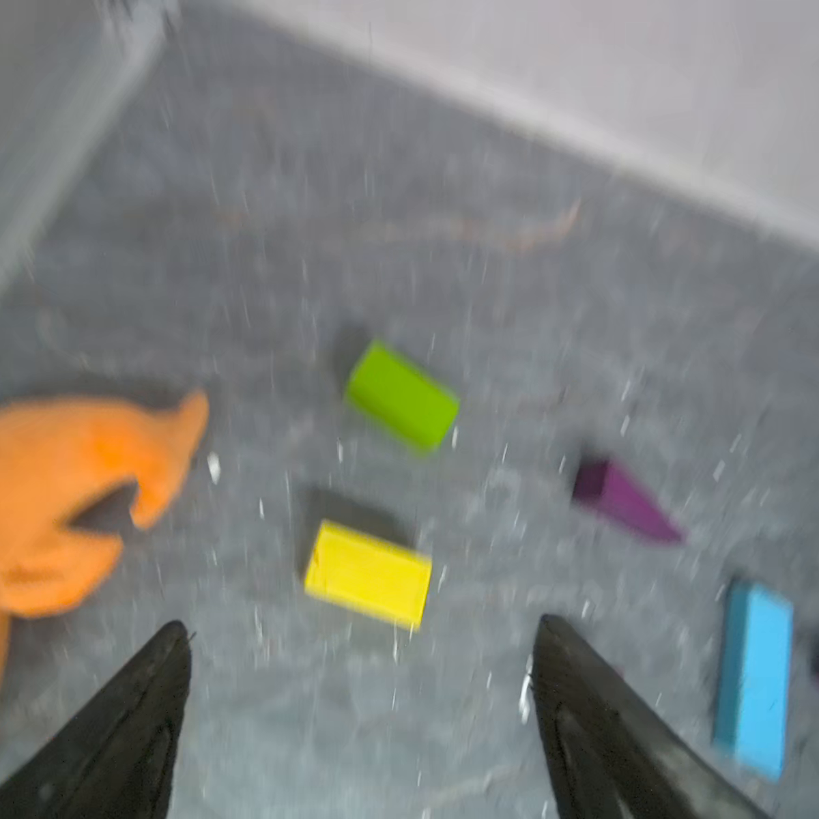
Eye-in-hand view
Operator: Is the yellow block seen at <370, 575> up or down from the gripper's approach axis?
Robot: down
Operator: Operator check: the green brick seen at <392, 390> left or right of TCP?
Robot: right
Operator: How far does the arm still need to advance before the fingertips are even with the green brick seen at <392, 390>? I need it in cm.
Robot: about 16.3 cm
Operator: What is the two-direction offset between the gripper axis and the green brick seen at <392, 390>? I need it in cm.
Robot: right by 1.7 cm; down by 2.5 cm
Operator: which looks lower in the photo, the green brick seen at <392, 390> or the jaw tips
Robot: the jaw tips
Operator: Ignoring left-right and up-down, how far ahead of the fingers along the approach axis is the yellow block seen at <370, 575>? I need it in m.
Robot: about 0.097 m
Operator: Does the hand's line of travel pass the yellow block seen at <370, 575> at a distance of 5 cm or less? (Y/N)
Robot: N
